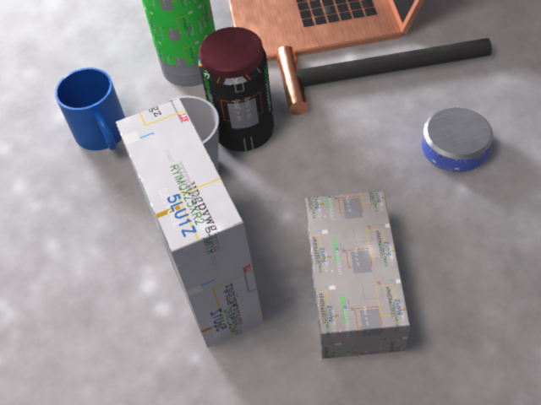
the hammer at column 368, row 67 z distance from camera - 97.8 centimetres.
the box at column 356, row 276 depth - 74.4 centimetres.
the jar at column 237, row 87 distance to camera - 83.3 centimetres.
